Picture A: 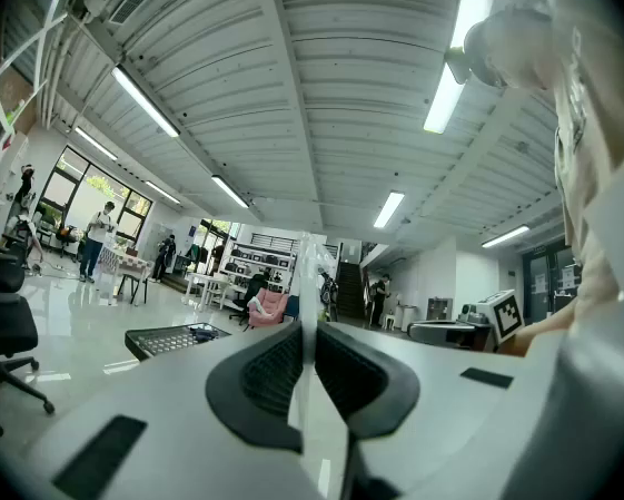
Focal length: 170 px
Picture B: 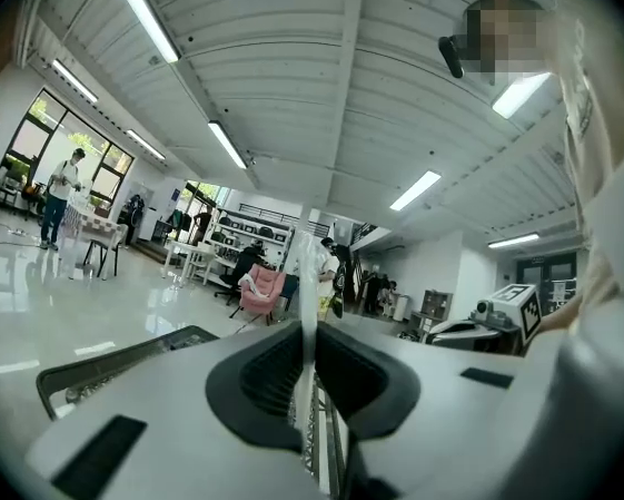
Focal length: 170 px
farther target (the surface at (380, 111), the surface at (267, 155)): the surface at (267, 155)
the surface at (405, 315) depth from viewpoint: 4.50 m
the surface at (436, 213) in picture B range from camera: 3.05 m
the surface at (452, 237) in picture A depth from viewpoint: 3.42 m
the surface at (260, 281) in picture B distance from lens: 2.88 m
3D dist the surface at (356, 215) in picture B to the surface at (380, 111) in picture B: 2.81 m
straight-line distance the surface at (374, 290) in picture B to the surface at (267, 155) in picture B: 4.36 m
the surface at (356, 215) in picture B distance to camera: 4.19 m
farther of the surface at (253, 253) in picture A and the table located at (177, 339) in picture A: the surface at (253, 253) in picture A
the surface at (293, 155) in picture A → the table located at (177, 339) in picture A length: 2.57 m
